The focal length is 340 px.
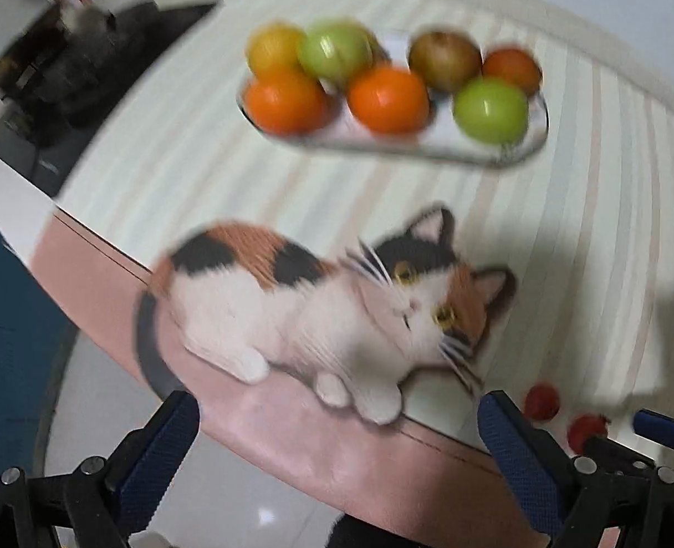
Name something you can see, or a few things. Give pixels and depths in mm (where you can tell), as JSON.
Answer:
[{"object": "black stove", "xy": [74, 66]}, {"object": "white oval plate", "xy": [537, 136], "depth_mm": 226}]

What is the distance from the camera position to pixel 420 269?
23.4 centimetres

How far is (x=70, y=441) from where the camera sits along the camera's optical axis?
990 mm

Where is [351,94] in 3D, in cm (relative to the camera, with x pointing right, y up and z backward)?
(1.1, 13.7, -23.4)

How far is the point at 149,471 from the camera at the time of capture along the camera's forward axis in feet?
0.22

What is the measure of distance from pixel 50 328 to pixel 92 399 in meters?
0.33

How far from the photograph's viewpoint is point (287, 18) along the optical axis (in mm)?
349

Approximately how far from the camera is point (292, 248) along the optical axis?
252 millimetres

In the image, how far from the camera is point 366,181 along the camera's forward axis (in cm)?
26.0

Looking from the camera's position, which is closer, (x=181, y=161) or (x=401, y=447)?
(x=401, y=447)

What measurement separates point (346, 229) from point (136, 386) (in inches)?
45.31

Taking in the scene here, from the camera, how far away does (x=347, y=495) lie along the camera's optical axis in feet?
0.64

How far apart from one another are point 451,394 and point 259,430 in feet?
0.44

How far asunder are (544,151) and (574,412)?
0.22 m

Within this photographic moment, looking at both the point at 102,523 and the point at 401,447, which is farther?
the point at 401,447

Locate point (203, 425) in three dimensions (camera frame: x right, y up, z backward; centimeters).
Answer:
(-10.0, -11.2, -22.2)

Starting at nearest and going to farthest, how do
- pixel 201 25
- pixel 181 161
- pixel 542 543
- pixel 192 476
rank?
pixel 542 543
pixel 181 161
pixel 201 25
pixel 192 476

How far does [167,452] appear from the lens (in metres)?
0.08
